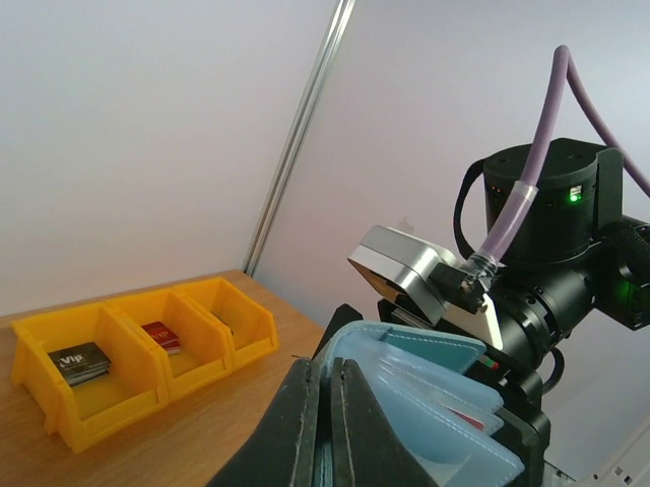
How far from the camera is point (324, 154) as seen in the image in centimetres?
92.5

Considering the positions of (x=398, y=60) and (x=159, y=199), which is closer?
(x=159, y=199)

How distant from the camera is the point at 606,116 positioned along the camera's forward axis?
0.650 m

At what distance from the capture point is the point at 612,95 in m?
0.643

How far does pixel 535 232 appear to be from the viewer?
21.7 centimetres

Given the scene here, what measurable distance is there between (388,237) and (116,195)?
59.9 centimetres

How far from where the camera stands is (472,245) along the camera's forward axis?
0.780m

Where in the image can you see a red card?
(161, 335)

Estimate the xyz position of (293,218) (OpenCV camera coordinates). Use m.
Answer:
(-0.071, -0.054, 0.984)

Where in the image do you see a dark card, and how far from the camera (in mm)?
[79, 362], 538 mm

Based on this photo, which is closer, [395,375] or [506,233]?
[395,375]

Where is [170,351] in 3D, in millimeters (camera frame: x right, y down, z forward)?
(-243, 178, 634)

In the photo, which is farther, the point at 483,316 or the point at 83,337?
the point at 83,337

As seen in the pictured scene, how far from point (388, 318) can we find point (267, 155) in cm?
73.5

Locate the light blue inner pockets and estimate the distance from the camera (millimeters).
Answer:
(427,405), 117 millimeters

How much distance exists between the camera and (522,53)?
0.701 meters

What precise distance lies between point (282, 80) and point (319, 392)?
2.773 ft

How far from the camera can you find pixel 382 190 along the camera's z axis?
2.829ft

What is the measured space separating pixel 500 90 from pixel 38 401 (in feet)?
2.813

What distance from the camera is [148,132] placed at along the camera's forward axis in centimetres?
64.5
